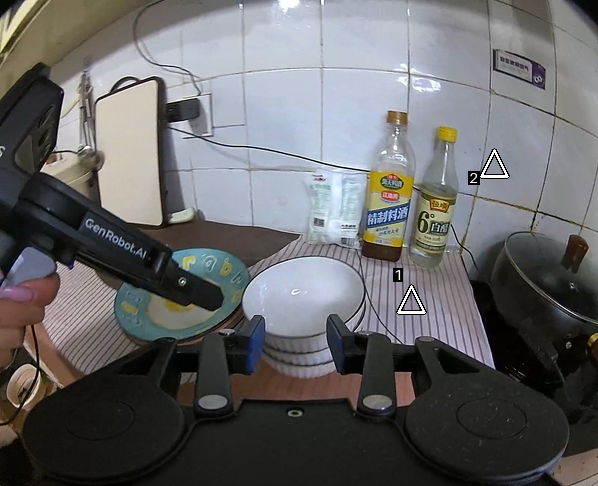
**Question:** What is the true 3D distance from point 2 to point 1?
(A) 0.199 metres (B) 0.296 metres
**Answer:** B

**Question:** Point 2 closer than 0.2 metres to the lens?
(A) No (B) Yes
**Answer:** A

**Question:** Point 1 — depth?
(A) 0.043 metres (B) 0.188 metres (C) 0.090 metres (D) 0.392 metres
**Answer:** D

